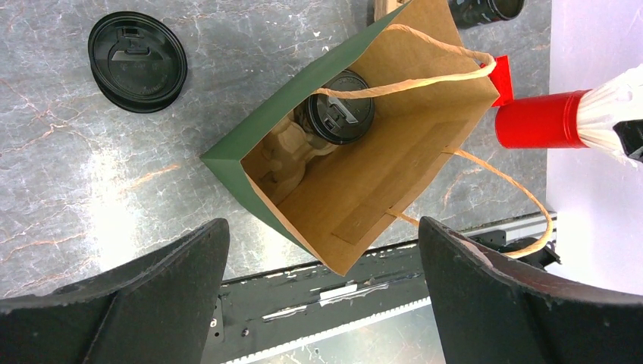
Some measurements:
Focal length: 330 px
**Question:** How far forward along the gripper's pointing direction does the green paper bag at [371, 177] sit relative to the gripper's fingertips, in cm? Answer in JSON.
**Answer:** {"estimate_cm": 12.4}

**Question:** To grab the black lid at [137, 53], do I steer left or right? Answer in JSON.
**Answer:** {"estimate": "left"}

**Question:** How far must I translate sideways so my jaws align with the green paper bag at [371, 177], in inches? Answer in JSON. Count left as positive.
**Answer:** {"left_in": -1.8}

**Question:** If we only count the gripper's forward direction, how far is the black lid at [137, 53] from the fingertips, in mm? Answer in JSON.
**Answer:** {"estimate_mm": 248}

